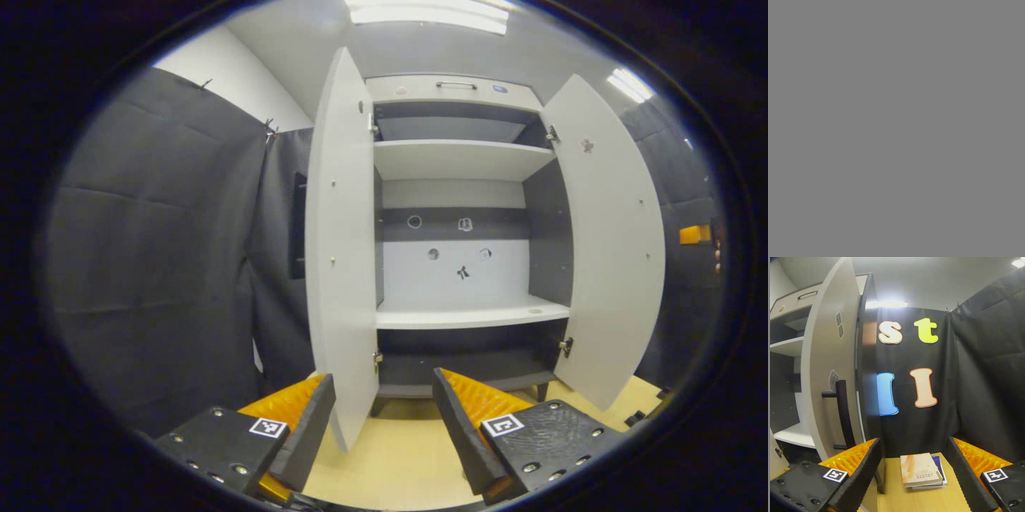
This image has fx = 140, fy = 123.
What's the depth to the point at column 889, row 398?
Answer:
around 840 mm
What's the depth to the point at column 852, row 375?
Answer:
around 375 mm
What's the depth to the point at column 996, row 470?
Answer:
around 57 mm
